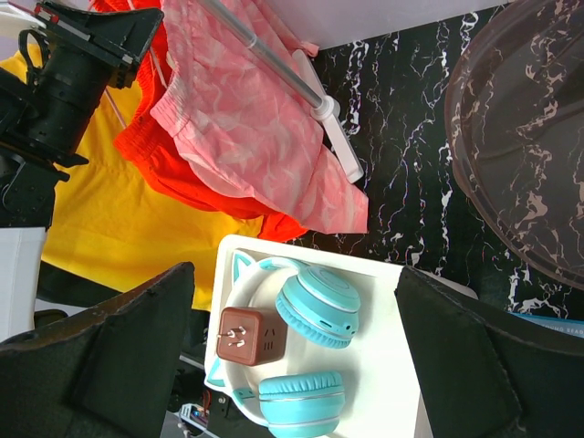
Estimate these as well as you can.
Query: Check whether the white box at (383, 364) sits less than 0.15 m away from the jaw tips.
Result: Nope
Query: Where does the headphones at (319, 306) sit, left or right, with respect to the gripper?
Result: Right
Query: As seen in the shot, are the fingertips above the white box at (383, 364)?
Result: Yep
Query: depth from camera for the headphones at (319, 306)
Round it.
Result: 0.32 m
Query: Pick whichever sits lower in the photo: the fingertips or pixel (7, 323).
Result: Pixel (7, 323)
